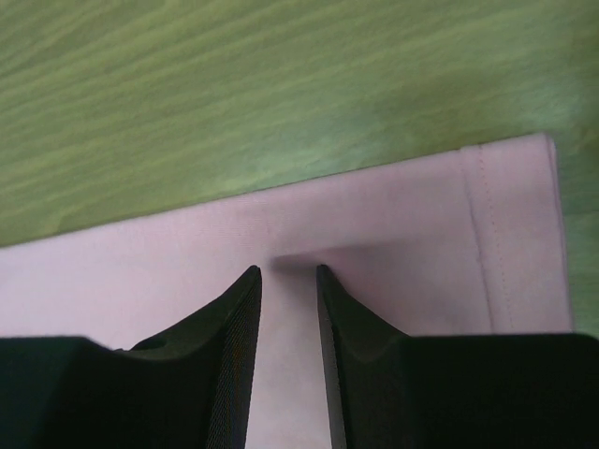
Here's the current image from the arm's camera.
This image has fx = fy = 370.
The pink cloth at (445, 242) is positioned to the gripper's right.
